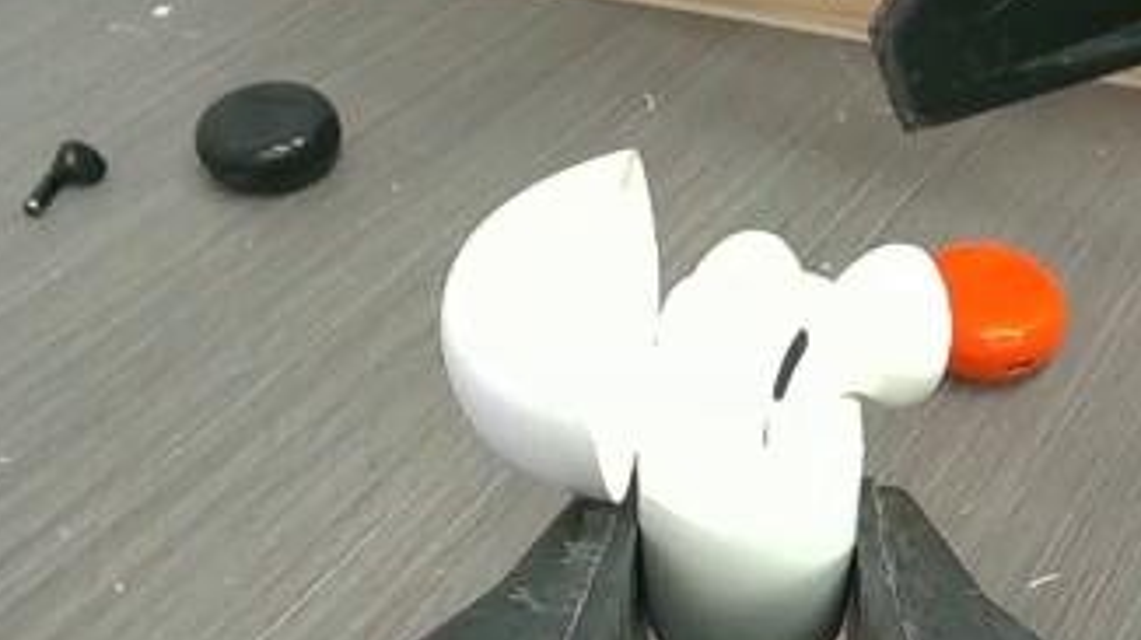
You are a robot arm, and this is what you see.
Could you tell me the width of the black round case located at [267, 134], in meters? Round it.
0.05
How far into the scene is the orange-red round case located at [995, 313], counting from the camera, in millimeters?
408
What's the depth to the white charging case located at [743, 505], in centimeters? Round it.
12
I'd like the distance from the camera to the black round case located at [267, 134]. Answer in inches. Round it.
18
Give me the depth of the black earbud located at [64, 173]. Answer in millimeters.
468
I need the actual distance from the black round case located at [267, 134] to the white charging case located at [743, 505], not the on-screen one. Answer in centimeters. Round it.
40
